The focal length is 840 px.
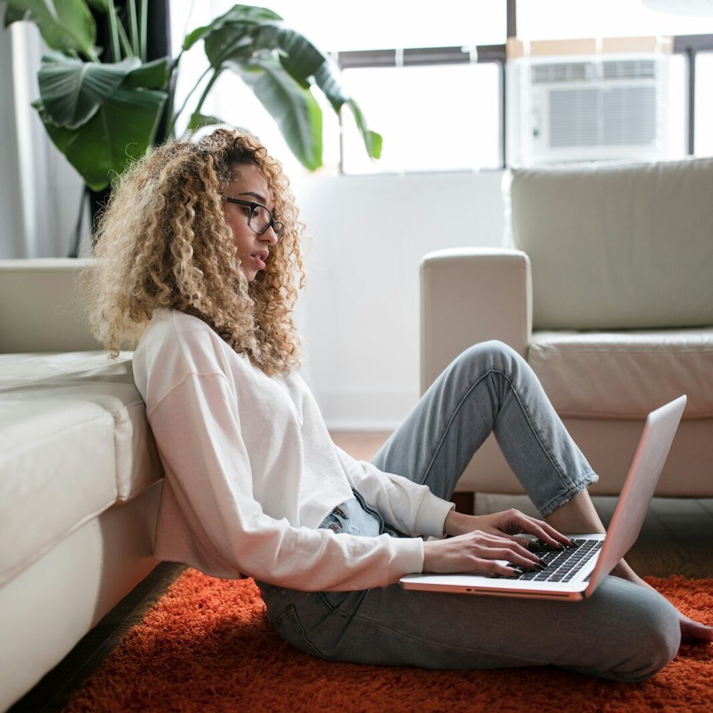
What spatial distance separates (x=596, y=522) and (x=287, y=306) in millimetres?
598

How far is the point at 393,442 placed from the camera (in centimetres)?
140

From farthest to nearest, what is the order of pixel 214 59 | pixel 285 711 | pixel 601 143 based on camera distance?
pixel 601 143 → pixel 214 59 → pixel 285 711

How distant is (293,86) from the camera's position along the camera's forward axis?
2764 mm

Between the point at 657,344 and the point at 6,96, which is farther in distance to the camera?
the point at 6,96

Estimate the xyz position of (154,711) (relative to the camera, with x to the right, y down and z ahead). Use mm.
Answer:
(-254, 446, 1052)

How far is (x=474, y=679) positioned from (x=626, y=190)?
157cm

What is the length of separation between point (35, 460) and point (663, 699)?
81cm

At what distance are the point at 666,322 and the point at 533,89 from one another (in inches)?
58.2

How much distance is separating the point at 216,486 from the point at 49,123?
1.82m

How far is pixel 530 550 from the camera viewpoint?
3.82ft

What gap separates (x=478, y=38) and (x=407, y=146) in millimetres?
511

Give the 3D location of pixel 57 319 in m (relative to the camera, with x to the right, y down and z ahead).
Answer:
(-0.68, -0.08, 1.89)

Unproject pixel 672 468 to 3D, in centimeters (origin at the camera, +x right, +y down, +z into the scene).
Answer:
(66, 24, 175)

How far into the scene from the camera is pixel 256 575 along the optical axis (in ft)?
3.30

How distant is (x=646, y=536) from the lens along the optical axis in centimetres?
186

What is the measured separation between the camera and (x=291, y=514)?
3.54 feet

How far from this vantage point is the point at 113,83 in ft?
7.83

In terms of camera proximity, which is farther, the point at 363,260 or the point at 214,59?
the point at 363,260

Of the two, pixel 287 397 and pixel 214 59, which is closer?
pixel 287 397

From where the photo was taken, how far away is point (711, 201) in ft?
7.37

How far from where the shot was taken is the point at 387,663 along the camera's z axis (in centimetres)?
114

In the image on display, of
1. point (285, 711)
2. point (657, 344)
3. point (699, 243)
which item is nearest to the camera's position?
point (285, 711)
